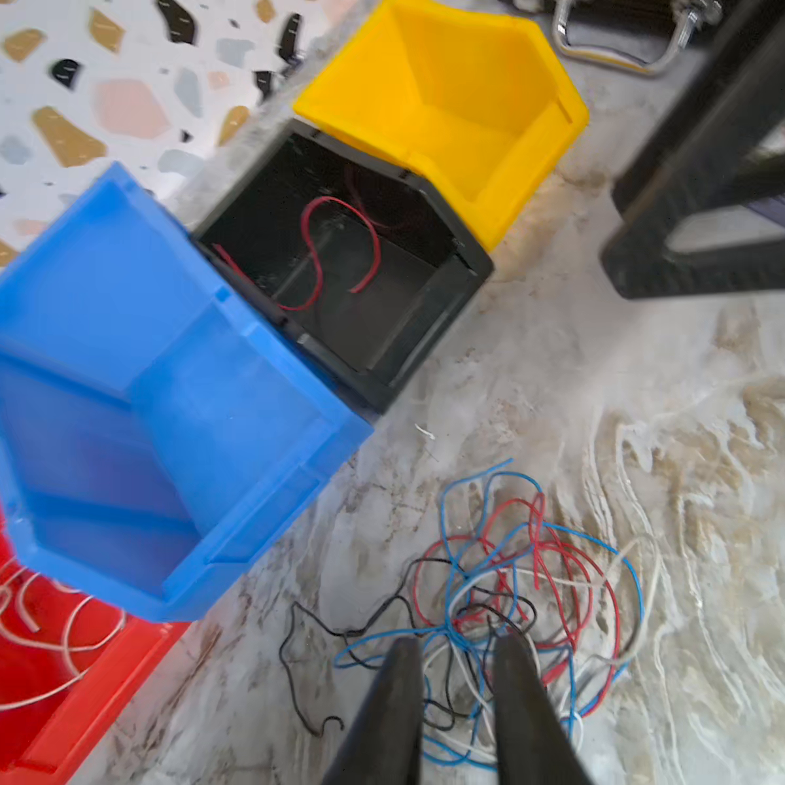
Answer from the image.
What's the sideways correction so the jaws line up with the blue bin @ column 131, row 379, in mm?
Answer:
Left by 274 mm
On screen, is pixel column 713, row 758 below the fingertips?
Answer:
Yes
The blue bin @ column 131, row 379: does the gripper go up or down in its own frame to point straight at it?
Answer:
Down
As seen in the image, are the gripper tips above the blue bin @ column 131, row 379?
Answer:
No
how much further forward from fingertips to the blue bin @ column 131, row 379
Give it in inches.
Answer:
11 in
